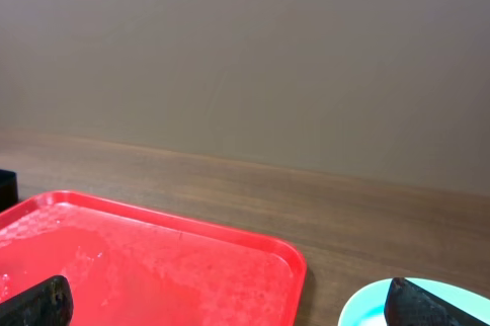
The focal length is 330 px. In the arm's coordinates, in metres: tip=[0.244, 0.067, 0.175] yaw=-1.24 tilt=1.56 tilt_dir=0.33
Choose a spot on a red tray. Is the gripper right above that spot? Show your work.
Red tray: at (185, 283)
Spot straight below the gripper: below the picture
Error right in the picture: about -0.045 m
Error up in the picture: about 0.195 m
Picture right, in the arm's axes = (cos(yaw), sin(yaw)) = (cos(-1.24), sin(-1.24)) = (0.325, -0.946)
Picture up, in the arm's axes = (-sin(yaw), cos(yaw)) = (0.946, 0.325)
Move = error right * picture right + error up * picture up = -0.045 * (0.325, -0.946) + 0.195 * (0.946, 0.325) = (0.170, 0.106) m
Target = tip + move = (0.244, 0.067) + (0.170, 0.106) = (0.414, 0.173) m
Length of the move = sqrt(0.170^2 + 0.106^2) = 0.200 m
Lined up (within 0.02 m)? 0.200 >= 0.02, so no
